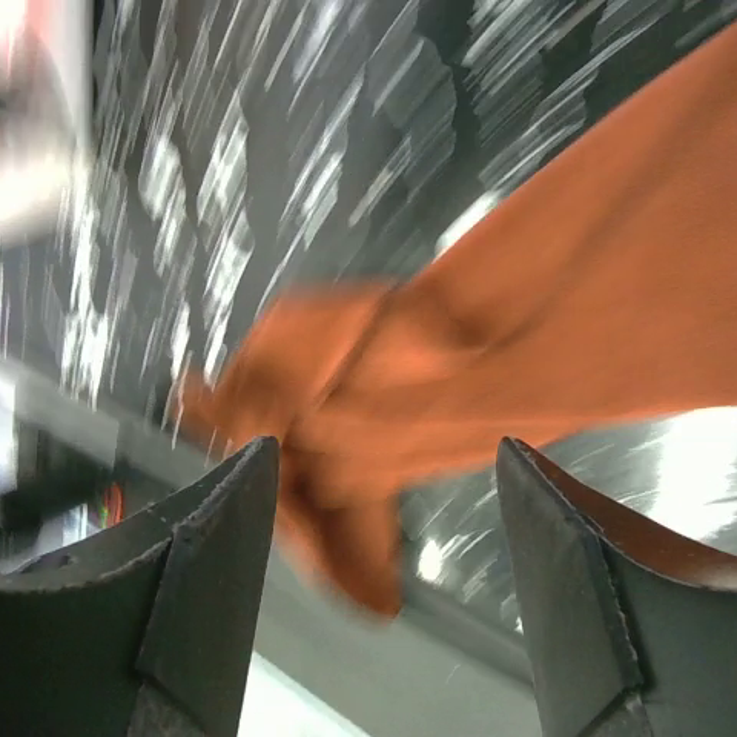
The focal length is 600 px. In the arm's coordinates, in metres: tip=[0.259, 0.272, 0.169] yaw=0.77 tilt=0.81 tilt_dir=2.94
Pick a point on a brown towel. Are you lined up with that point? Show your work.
Brown towel: pixel (685, 264)
Where the gripper would land, going straight down: (555, 354)
Gap right in the picture ≈ 0.051 m
Gap up in the picture ≈ 0.041 m
Picture right, in the arm's axes = (cos(yaw), sin(yaw)) = (cos(0.77), sin(0.77)) = (0.718, 0.696)
Picture up, in the arm's axes = (-sin(yaw), cos(yaw)) = (-0.696, 0.718)
Move = gap right × picture right + gap up × picture up = 0.051 × (0.718, 0.696) + 0.041 × (-0.696, 0.718) = (0.008, 0.065) m
Target = tip + move = (0.259, 0.272) + (0.008, 0.065) = (0.267, 0.337) m
Distance to move = √(0.008² + 0.065²) = 0.065 m
Lined up (within 0.02 m)? 0.065 ≥ 0.02, so no
